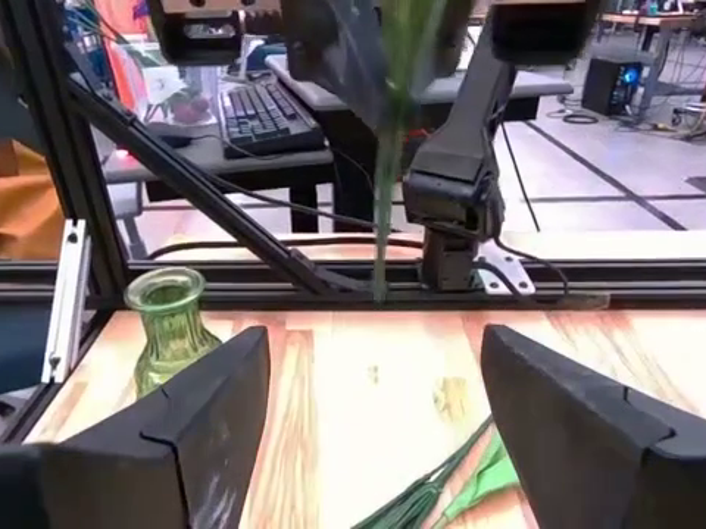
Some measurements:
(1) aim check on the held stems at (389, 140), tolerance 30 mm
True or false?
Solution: False
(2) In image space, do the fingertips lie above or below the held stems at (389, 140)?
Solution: Below
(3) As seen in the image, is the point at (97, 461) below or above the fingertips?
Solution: Below
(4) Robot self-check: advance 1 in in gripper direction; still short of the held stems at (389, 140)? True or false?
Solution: True
